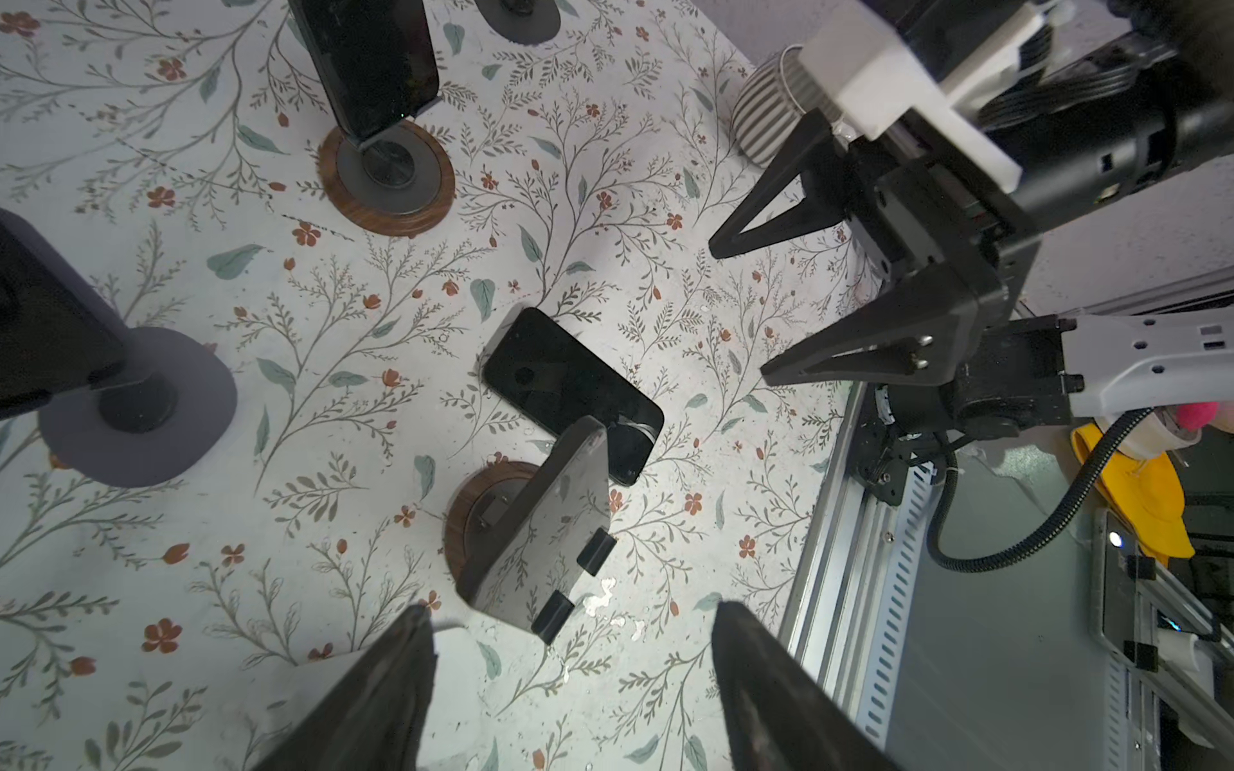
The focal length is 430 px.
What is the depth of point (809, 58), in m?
0.143
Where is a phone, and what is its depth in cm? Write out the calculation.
Location: (542, 367)
Edges: (502, 338), (650, 452)
Apparent span = sqrt((650 - 502)**2 + (452 - 338)**2) = 187 px
Real span ~ 14.5 cm
Distance from the camera = focal length * real span / apparent span = 430 * 14.5 / 187 = 33.3 cm
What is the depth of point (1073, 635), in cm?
51.1
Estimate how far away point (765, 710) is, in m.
0.072
